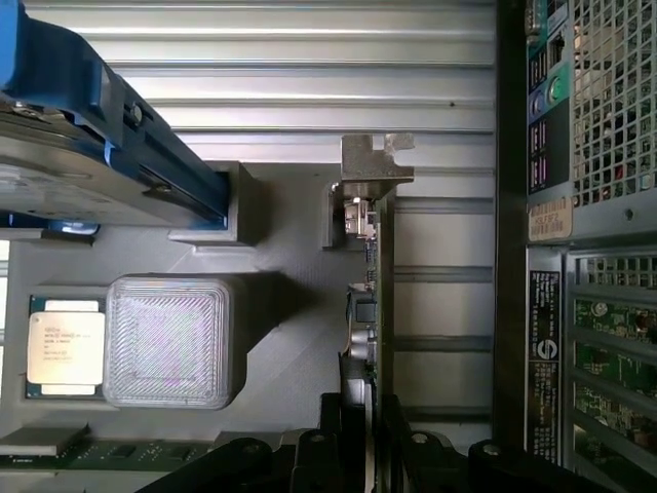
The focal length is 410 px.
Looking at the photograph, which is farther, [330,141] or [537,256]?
[330,141]

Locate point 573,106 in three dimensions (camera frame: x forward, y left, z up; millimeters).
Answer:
(172, -106, 63)

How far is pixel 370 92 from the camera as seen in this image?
0.779 ft

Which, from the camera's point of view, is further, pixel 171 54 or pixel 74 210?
pixel 171 54

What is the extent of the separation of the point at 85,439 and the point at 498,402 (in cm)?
22.4

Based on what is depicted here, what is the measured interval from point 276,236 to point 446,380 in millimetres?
126

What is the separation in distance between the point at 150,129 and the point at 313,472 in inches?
3.87

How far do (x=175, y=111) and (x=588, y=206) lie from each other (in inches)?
8.66

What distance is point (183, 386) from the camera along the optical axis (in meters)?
0.084

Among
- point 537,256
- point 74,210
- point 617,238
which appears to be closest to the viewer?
point 617,238

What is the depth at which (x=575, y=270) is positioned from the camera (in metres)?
0.201

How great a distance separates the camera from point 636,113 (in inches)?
5.32

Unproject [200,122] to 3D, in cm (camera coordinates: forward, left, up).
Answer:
(23.8, 7.5, 7.6)

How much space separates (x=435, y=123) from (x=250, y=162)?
0.110 meters

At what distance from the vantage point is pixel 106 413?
0.222 metres

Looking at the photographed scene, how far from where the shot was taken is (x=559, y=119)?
183mm

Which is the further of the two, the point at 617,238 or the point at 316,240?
the point at 316,240

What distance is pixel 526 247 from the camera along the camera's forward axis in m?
0.211

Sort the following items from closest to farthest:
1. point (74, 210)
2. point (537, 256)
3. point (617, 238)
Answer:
point (617, 238) → point (74, 210) → point (537, 256)

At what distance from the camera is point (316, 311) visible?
22.6 centimetres

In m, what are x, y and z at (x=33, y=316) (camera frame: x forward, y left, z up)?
(0.212, 0.156, -0.035)

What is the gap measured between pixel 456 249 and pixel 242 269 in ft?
0.401

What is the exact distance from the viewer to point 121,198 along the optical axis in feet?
0.492
